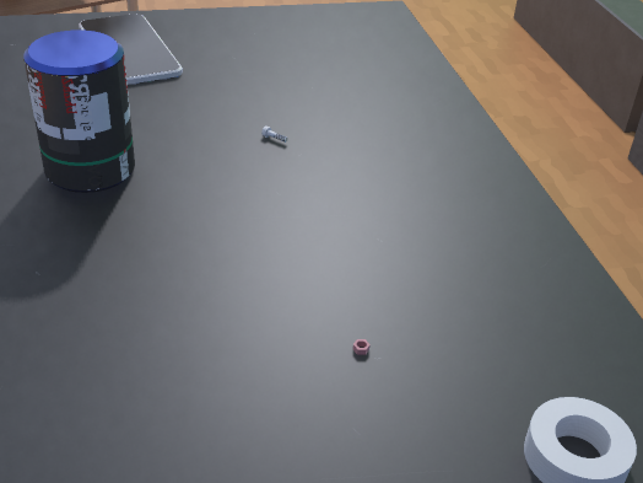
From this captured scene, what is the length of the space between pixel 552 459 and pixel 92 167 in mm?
410

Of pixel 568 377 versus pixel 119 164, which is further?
pixel 119 164

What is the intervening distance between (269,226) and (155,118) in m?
0.197

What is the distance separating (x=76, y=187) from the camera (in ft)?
2.234

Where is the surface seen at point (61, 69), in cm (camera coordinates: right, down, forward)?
(-19.0, -12.5, 62.2)

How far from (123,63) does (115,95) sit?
25 mm

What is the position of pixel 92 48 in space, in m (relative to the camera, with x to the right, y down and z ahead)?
(-0.174, -0.147, 0.649)

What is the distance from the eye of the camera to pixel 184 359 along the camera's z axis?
54.7cm

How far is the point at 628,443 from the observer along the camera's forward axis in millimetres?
486

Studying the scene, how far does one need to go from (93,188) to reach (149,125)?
0.117m

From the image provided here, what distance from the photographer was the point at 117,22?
933 millimetres

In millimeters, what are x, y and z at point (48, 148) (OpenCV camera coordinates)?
(-214, -73, 667)

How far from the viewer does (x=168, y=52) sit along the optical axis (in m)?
0.882

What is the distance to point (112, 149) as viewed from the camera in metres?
0.673

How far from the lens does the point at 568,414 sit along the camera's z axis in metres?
0.501

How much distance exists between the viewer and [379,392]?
20.98 inches

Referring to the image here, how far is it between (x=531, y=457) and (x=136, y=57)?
583 millimetres

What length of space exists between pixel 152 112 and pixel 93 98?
6.32 inches

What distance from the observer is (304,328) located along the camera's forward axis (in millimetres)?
576
